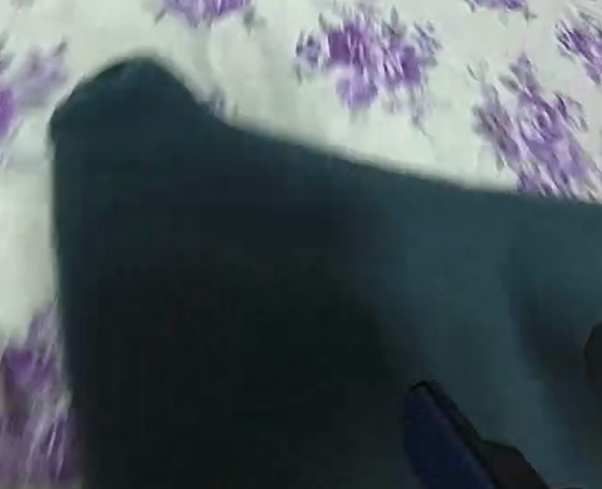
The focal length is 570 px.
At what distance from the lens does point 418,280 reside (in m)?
0.175

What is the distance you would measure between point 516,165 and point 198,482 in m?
0.176

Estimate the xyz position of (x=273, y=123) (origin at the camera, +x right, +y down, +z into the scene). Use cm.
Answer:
(-0.9, -4.1, 18.8)

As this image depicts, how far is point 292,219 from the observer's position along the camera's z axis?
16.3 cm

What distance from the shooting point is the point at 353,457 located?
153mm

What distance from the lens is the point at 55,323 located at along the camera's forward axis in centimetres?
13.8

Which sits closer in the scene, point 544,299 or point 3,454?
point 3,454

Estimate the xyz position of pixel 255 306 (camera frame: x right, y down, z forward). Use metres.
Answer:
(-0.012, 0.017, 0.153)

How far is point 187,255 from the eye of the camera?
14.9 centimetres

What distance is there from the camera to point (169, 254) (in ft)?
0.481

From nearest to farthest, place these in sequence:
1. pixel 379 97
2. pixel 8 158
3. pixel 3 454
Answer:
pixel 3 454
pixel 8 158
pixel 379 97

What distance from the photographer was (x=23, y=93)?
155mm

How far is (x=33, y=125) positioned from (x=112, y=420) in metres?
0.090

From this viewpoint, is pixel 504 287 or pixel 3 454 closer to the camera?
pixel 3 454

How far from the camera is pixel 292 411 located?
14.9cm

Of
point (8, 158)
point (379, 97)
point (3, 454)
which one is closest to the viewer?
point (3, 454)

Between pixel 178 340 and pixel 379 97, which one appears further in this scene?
pixel 379 97

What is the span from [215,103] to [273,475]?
0.117m

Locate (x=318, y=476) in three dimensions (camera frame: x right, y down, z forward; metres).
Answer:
(0.007, 0.064, 0.148)

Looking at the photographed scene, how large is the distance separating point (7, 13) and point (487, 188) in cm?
18.1

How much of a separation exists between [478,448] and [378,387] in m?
0.068

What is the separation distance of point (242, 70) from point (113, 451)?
130mm

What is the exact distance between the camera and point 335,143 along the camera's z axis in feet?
0.640
